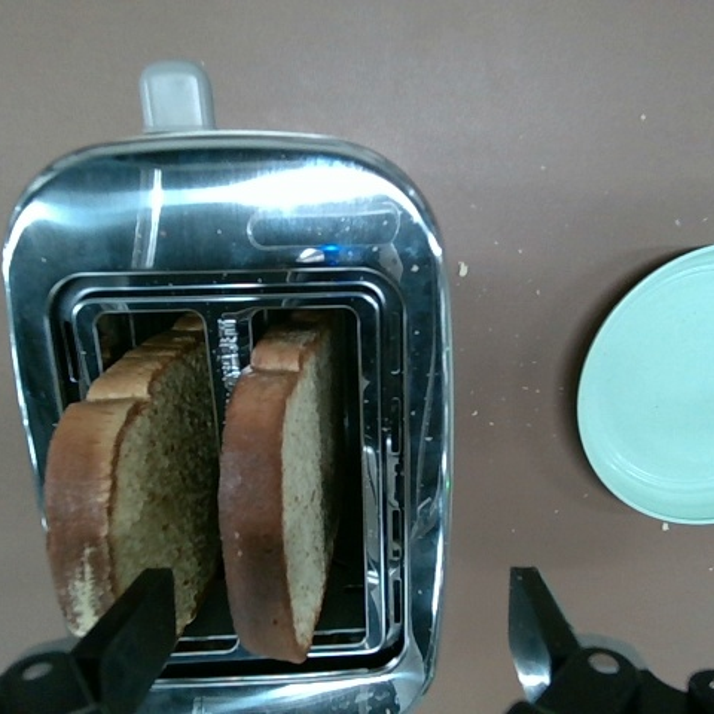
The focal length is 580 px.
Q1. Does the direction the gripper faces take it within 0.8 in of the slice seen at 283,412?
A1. no

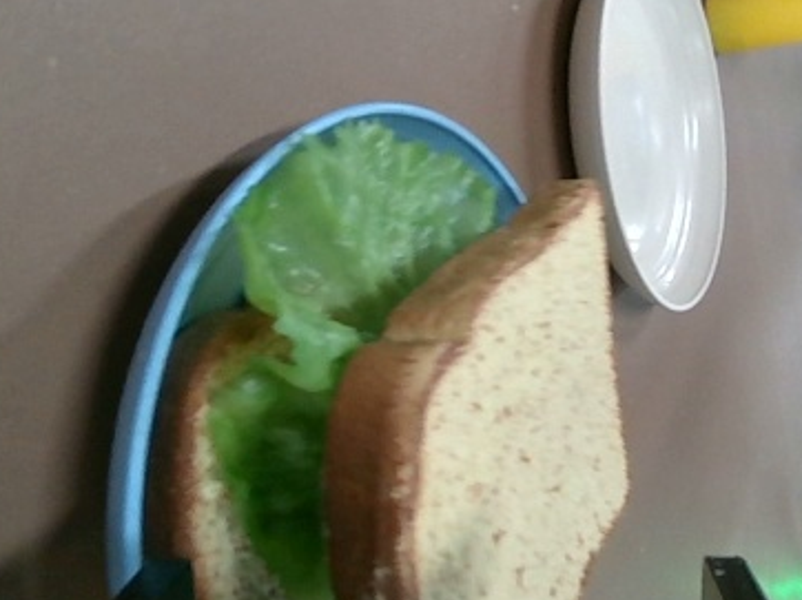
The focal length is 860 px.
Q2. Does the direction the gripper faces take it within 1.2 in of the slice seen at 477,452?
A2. yes

